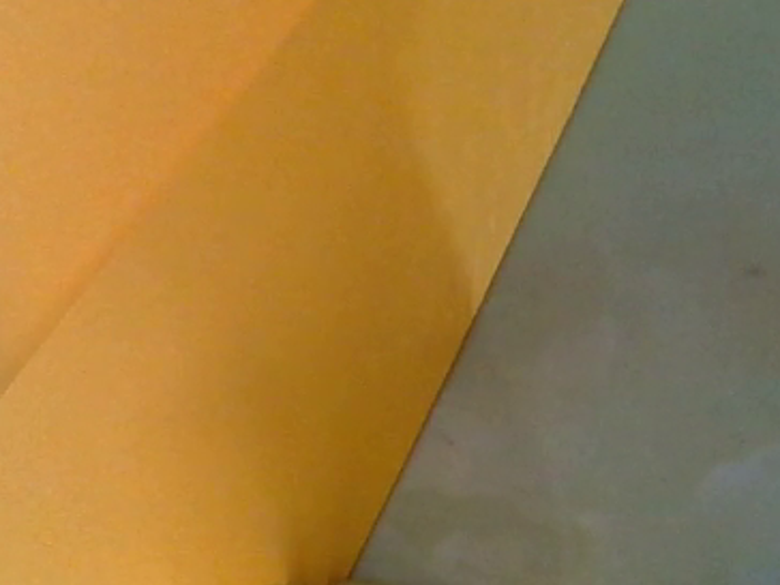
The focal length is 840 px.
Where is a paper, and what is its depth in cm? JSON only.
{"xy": [198, 448], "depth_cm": 9.2}
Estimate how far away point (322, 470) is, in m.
0.086
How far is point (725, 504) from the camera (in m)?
0.062
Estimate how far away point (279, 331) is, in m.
0.082
